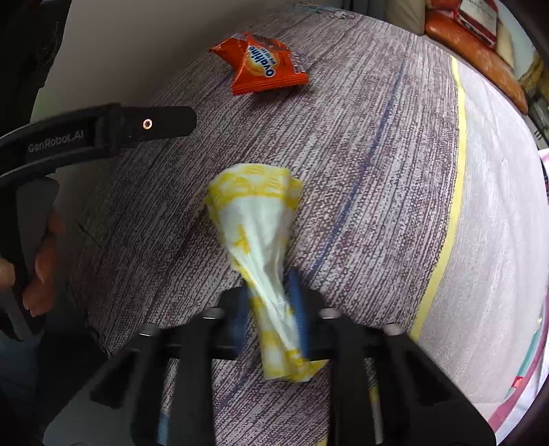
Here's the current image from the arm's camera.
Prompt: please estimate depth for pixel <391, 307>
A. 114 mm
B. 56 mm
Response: A.

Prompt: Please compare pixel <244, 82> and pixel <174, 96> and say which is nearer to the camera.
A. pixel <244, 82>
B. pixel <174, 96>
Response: A.

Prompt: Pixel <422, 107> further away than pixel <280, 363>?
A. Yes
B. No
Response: A.

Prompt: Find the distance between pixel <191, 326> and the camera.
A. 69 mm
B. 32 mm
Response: A.

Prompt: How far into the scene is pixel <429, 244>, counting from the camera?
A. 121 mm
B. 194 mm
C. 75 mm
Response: A.

